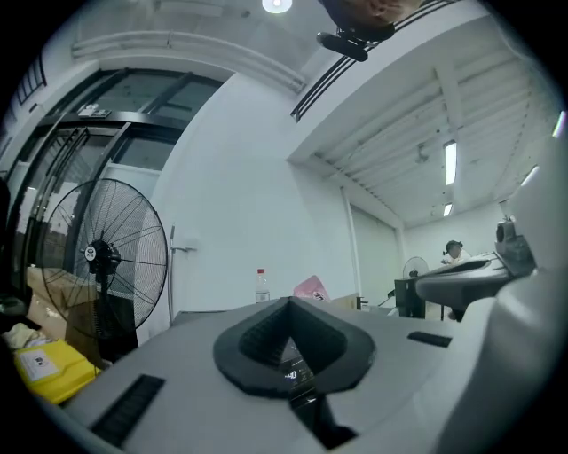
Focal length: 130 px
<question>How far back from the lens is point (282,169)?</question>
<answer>Roughly 147.3 cm from the viewpoint.</answer>
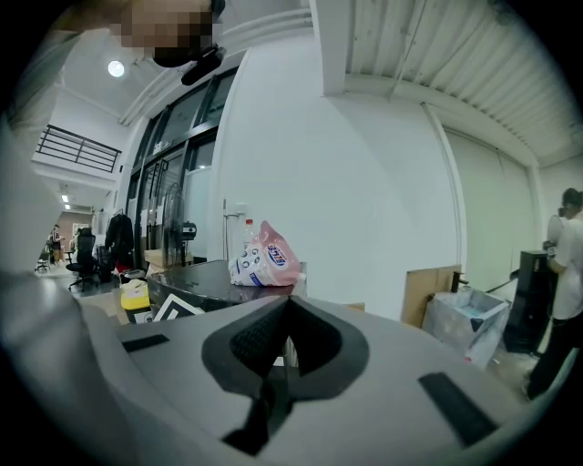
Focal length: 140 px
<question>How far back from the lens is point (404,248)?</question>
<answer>Roughly 87.0 cm from the viewpoint.</answer>
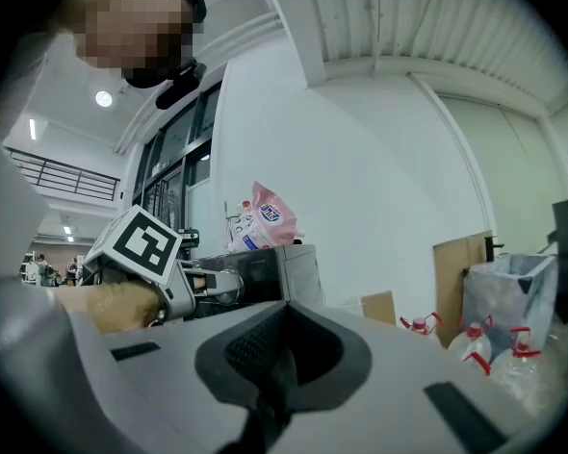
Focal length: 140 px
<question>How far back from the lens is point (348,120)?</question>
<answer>Roughly 96.2 cm from the viewpoint.</answer>
